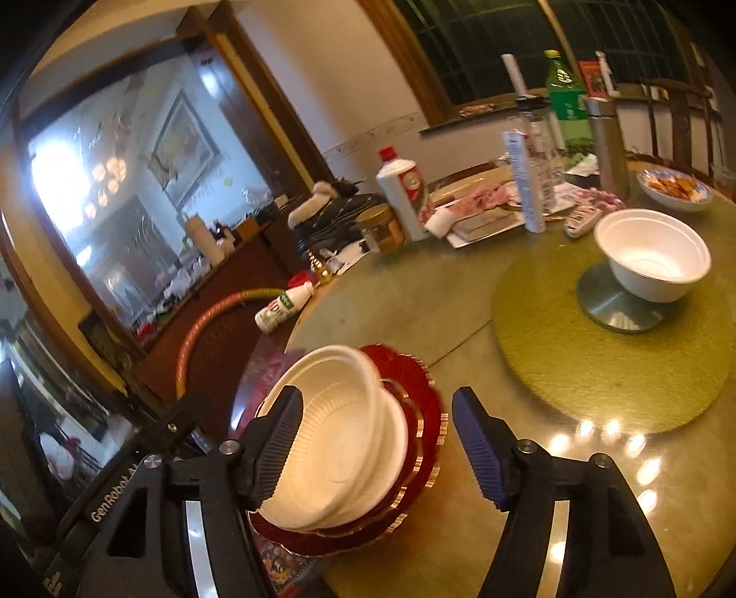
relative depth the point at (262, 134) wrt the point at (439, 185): 49.2 centimetres
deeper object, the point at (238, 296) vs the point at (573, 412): The point at (238, 296)
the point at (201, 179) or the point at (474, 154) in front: The point at (201, 179)
